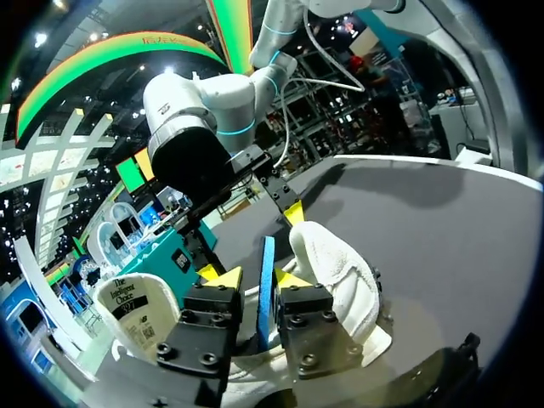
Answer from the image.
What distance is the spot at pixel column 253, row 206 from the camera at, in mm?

835

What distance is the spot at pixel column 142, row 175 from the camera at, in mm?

6097

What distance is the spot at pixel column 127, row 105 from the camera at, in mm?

3872

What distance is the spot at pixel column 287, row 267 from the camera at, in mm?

135

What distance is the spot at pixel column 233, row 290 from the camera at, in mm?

81

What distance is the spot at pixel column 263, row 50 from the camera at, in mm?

390

